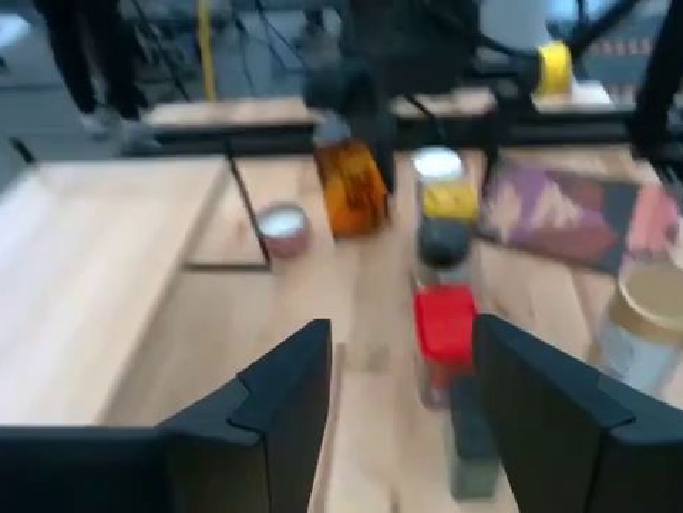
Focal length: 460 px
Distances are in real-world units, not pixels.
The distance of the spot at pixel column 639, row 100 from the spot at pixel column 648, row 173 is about 0.09 metres.
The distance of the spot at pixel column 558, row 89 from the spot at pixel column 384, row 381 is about 0.27 metres.
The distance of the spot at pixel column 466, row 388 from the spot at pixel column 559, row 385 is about 0.25 metres.
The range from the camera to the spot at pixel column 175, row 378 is 0.43 metres.
